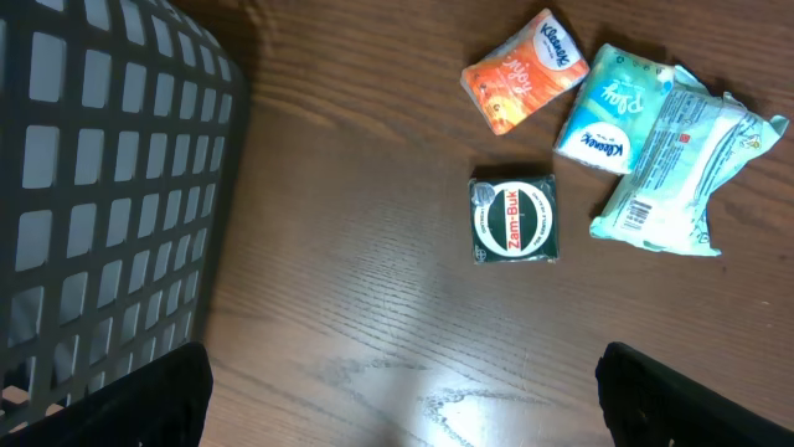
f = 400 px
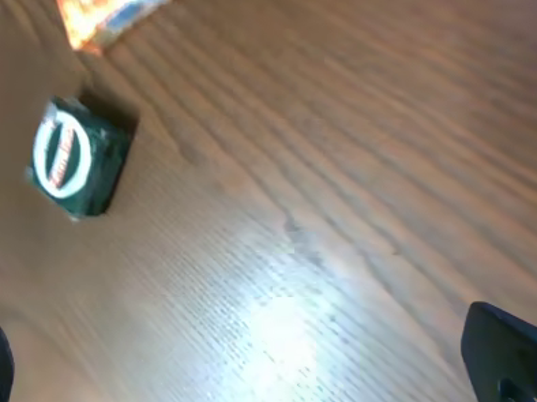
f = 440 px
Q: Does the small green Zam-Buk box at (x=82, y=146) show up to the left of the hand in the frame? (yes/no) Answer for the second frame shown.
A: Yes.
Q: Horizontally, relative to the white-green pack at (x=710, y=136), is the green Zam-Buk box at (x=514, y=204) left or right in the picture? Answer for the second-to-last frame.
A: left
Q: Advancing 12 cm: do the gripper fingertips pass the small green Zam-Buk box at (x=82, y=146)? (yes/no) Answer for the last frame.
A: No.
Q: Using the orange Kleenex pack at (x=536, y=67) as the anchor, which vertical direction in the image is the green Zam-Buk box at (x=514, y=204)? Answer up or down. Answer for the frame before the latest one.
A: down
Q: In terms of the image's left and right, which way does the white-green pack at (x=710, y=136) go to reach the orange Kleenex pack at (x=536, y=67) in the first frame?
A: left
